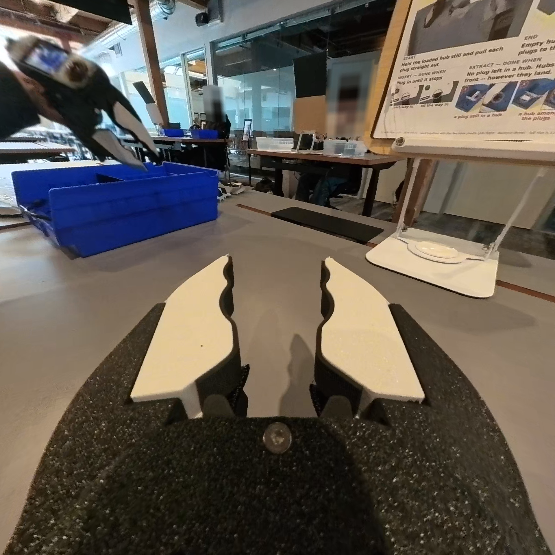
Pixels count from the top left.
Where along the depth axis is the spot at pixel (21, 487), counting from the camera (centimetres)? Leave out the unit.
12.8
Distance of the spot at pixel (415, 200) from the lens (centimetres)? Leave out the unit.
218.8
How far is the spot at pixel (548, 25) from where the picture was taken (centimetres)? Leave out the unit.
25.9
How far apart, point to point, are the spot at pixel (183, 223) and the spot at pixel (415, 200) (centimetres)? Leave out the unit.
235.2
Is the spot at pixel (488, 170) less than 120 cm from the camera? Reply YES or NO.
NO.
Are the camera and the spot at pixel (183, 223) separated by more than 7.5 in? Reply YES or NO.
YES.
